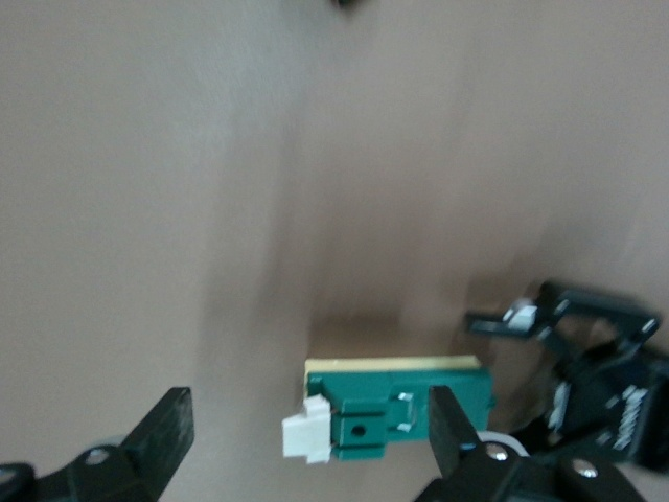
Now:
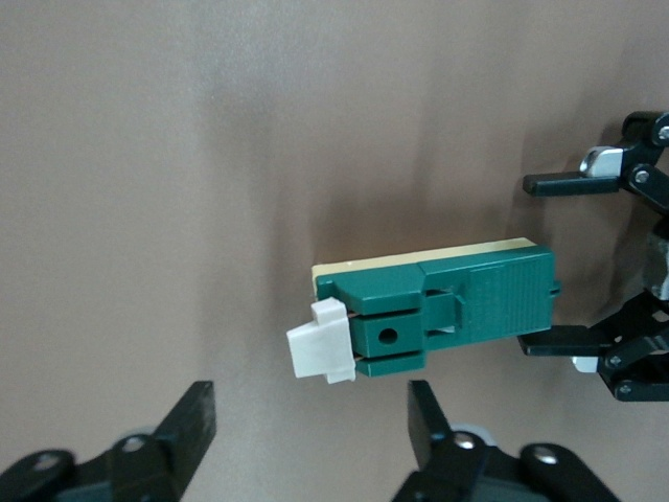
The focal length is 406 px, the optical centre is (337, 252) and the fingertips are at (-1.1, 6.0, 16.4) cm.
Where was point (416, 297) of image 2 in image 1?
[384, 404]
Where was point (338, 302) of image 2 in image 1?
[324, 401]
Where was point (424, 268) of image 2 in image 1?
[392, 377]
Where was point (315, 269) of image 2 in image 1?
[308, 363]
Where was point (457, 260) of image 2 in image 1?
[417, 374]
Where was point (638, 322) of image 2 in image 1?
[537, 440]
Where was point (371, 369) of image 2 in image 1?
[342, 455]
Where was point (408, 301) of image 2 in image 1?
[377, 406]
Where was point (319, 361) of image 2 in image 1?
[303, 445]
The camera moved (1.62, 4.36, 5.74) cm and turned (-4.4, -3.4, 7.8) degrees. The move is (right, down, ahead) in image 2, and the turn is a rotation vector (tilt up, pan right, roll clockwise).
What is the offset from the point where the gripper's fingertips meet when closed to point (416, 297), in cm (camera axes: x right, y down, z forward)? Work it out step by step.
Match in image 1: (384, 404)
Lens distortion: small
With the camera's turn undone = (384, 404) rotated by (4.4, 3.4, -7.8) degrees = (425, 362)
Parallax in y = 362 − 297 = 65 px
Pixels from centre = 362 − 252 = 110 px
Depth = (focal length × move down − pixels from centre × move ahead) / parallax = (406 × 4.36 − 110 × 5.74) / 65 = (1770.16 − 631.4) / 65 = 1138.76 / 65 = 17.5 cm
Right of the camera = (x − centre x) × depth / focal length = (416 − 337) × 17.5 / 406 = 3.4 cm
Down from the camera = (y − centre y) × depth / focal length = (297 − 252) × 17.5 / 406 = 1.9 cm
From the fingertips = (right, down, depth) − fingertips = (3.4, 1.9, 17.5) − (-1.1, 6.0, 16.4) = (4.5, -4.1, 1.1) cm
Between the fingers? no
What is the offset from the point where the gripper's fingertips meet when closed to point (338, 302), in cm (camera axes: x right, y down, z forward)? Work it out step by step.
Match in image 1: (324, 401)
Lens distortion: small
With the camera's turn undone = (324, 401) rotated by (4.4, 3.4, -7.8) degrees = (366, 366)
Parallax in y = 366 − 302 = 64 px
Pixels from centre = 366 − 252 = 114 px
Depth = (focal length × move down − pixels from centre × move ahead) / parallax = (406 × 4.36 − 114 × 5.74) / 64 = (1770.16 − 654.36) / 64 = 1115.8 / 64 = 17.4 cm
Right of the camera = (x − centre x) × depth / focal length = (338 − 337) × 17.4 / 406 = 0.0 cm
Down from the camera = (y − centre y) × depth / focal length = (302 − 252) × 17.4 / 406 = 2.1 cm
From the fingertips = (right, down, depth) − fingertips = (0.0, 2.1, 17.4) − (-1.1, 6.0, 16.4) = (1.1, -3.9, 1.0) cm
Between the fingers? no
